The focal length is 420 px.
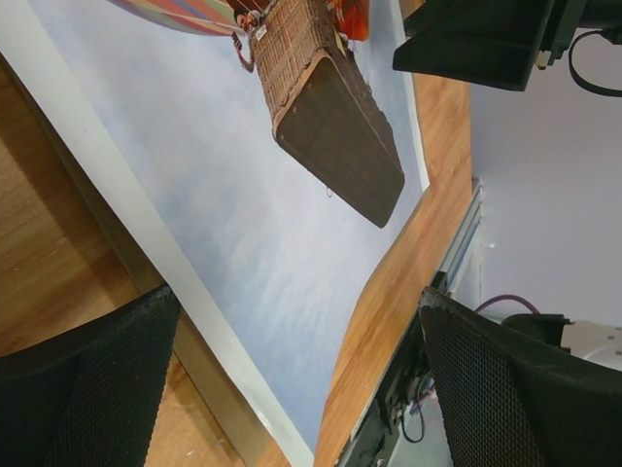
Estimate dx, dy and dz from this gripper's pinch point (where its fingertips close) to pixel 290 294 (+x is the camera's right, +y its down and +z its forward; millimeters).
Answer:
(-8, 16, 100)

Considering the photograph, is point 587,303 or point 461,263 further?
point 587,303

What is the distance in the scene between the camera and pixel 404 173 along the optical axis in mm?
371

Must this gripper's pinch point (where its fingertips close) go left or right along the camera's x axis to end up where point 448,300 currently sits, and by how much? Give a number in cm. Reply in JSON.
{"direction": "right", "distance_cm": 4.6}

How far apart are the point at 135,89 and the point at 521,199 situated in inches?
24.81

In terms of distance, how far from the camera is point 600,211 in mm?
600

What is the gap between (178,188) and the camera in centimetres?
17.1

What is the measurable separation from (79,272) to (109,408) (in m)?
0.066

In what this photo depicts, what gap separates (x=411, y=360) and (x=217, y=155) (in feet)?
1.139

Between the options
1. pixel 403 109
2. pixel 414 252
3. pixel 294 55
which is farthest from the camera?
pixel 414 252

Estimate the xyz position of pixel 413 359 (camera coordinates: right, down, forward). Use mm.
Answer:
(110, 136, 453)

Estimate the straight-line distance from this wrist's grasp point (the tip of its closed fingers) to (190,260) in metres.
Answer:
0.056

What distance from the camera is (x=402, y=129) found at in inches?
14.01

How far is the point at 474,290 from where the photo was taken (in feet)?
2.364

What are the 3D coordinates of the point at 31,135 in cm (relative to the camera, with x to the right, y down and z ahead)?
(-8.6, -3.0, 12.5)

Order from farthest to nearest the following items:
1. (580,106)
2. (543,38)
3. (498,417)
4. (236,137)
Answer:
(580,106) > (543,38) > (236,137) > (498,417)

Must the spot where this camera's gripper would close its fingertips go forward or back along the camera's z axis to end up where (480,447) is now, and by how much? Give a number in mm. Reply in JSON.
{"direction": "back", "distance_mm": 52}

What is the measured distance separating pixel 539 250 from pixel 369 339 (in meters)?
0.450

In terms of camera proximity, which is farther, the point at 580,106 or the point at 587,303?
the point at 587,303

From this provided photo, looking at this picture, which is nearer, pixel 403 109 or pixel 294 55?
pixel 294 55

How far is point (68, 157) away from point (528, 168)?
24.68 inches

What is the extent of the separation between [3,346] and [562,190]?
672 mm

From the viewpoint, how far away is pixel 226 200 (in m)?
0.195

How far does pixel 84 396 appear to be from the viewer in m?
0.083

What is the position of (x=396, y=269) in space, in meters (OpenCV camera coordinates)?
(0.080, 0.034, 0.399)

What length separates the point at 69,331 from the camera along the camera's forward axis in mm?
97

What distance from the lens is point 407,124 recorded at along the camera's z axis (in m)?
0.362
